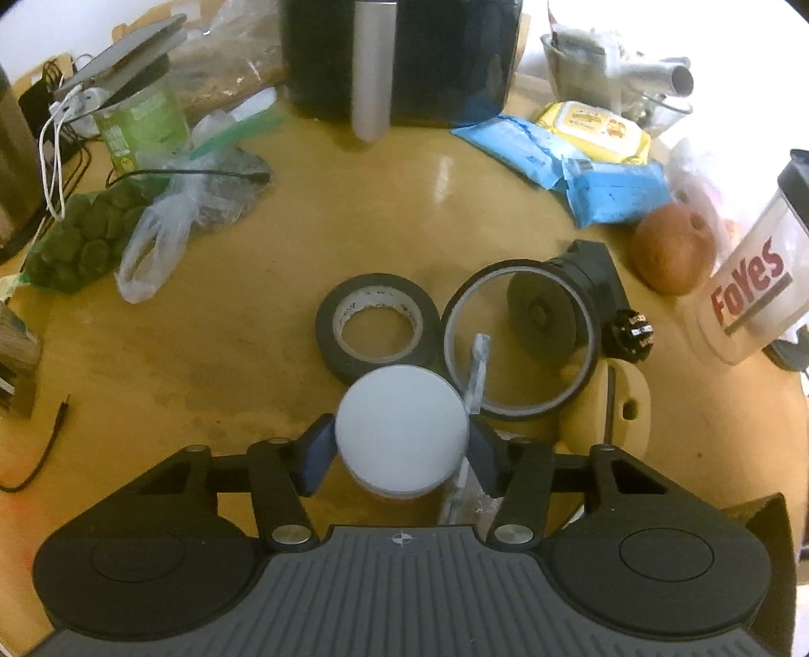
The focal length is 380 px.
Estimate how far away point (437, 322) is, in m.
0.219
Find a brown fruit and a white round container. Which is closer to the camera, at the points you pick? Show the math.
Brown fruit: at (674, 250), depth ≈ 22.8 cm
White round container: at (402, 430), depth ≈ 13.7 cm
Comparison: 13.7 < 22.8
Closer to the camera: white round container
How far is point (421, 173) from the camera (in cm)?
31.4
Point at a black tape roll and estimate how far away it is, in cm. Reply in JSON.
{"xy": [377, 326], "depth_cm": 23.6}
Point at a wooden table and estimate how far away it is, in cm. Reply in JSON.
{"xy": [228, 329], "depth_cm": 23.0}
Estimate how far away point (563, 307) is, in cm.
18.9
